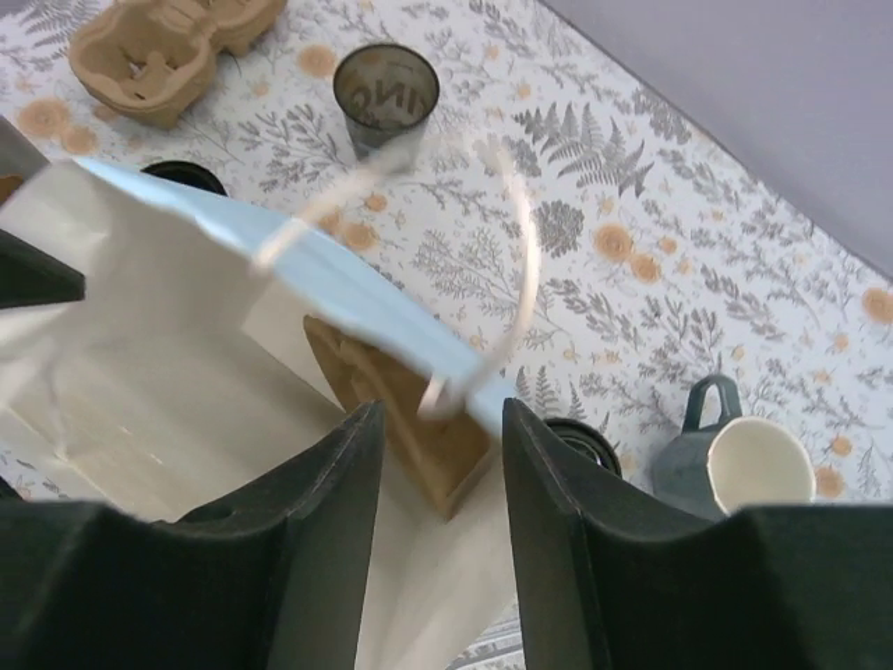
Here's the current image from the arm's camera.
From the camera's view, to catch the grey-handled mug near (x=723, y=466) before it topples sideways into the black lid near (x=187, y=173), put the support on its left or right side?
Left
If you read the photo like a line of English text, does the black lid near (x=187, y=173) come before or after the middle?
Before
